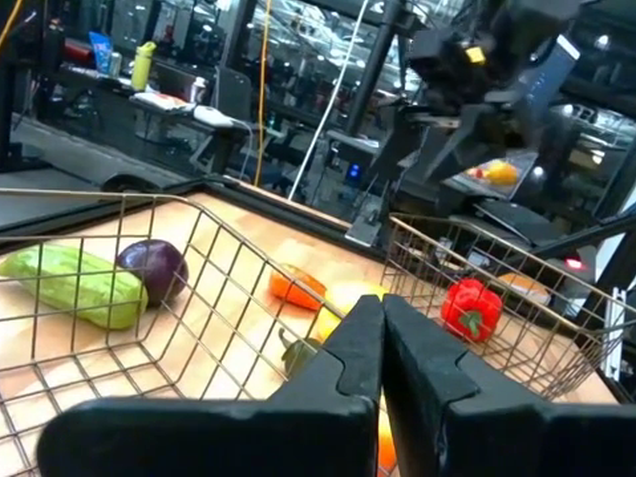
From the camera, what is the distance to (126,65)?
85.41 inches

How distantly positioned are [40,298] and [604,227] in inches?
31.43

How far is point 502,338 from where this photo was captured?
2.121 feet

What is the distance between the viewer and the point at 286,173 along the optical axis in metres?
3.378

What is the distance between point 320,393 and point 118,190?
0.671m

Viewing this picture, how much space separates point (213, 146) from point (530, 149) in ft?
6.869

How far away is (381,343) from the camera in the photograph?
0.082m

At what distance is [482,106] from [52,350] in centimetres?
41.2

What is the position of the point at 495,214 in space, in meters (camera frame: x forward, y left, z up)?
(1.033, -0.433, 0.058)

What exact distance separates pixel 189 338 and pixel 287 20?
132.93 inches

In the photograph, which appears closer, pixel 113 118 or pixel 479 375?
pixel 479 375

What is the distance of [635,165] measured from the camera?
310.3 cm

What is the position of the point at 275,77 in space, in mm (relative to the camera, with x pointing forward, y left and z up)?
(3381, 330, 1257)

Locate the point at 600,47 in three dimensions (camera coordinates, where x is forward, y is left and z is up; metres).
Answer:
(3.091, -2.085, 1.409)

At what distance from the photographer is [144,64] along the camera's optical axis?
2.081 m

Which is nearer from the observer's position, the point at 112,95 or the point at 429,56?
the point at 429,56

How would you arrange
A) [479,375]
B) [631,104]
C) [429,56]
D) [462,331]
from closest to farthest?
[479,375] < [429,56] < [462,331] < [631,104]

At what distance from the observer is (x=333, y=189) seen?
2.898 meters

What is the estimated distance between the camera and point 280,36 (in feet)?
10.889

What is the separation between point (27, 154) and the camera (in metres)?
2.759

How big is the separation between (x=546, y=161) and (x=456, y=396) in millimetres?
3866

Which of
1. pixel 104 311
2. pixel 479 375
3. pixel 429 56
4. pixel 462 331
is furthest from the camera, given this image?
pixel 462 331

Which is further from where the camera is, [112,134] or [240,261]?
[112,134]
